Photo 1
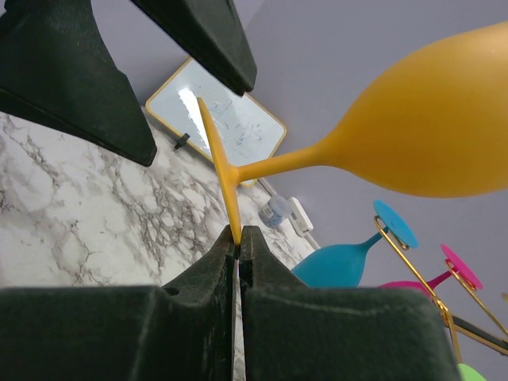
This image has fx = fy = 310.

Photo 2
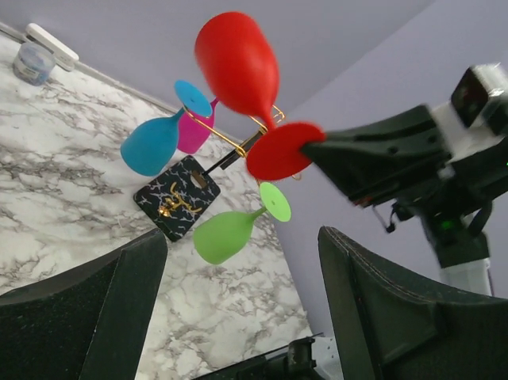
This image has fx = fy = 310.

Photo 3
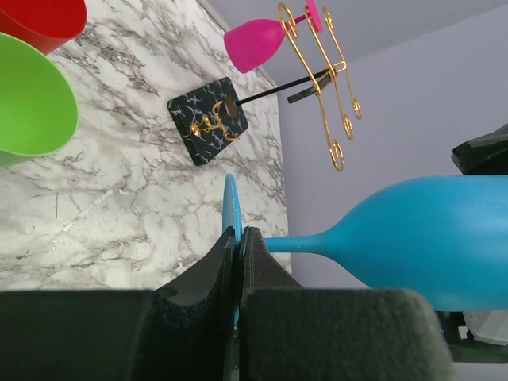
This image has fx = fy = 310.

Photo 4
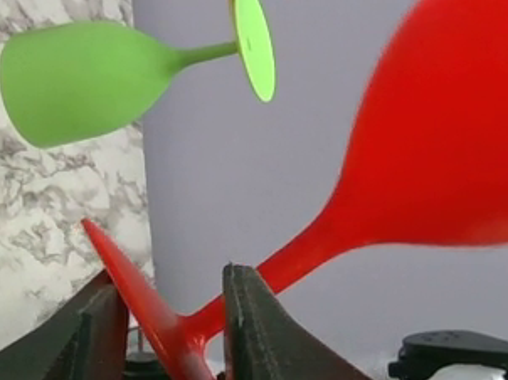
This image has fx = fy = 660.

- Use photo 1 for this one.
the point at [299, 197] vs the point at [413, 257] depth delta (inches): 5
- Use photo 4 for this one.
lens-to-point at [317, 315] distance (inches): 35
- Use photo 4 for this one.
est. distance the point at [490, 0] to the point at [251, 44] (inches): 11
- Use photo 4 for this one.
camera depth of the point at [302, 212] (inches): 36
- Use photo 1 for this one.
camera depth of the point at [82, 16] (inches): 6
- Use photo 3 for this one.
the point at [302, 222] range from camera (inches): 39
